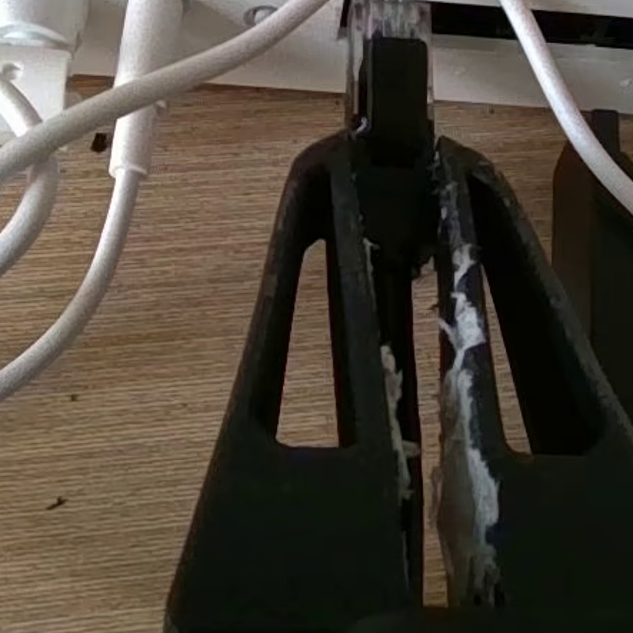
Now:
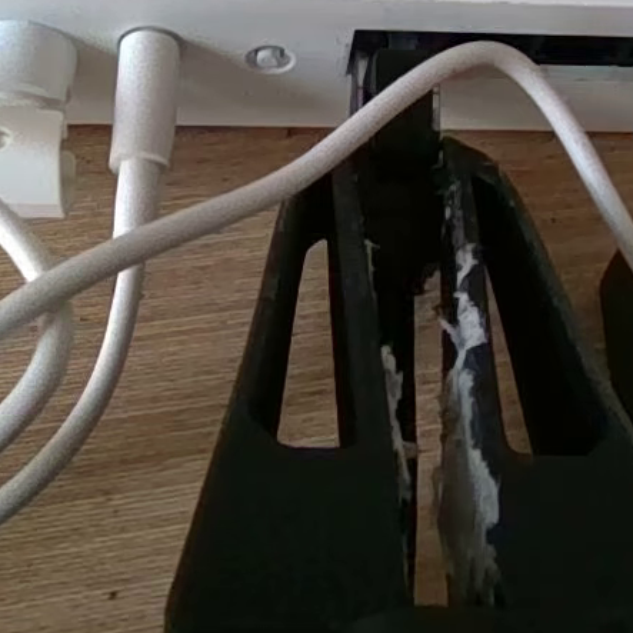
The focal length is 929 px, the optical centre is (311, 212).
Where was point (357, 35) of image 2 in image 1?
[347, 0]
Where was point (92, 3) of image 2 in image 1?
out of view
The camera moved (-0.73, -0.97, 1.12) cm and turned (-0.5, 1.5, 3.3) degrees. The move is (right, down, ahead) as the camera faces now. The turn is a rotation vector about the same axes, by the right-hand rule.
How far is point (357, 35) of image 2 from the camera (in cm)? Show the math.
Same point in image 1: (347, 0)
Lens distortion: small
Without the rotation = (347, 0) rotated by (0.5, -1.5, -3.3) degrees = (310, -9)
Parallax in x = 310 − 357 = -47 px
Pixels from centre = 310 − 311 = -1 px
Depth = (focal length × move right − pixels from centre × move ahead) ÷ parallax = (929 × (-0.73) − (-1) × 1.12) ÷ (-47) = (-678.17 − (-1.12)) ÷ (-47) = -677.05 ÷ (-47) = 14.4 cm
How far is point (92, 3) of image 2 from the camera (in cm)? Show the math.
Same point in image 1: out of view, so can't triangulate
Depth by eye ≈ 13.5 cm
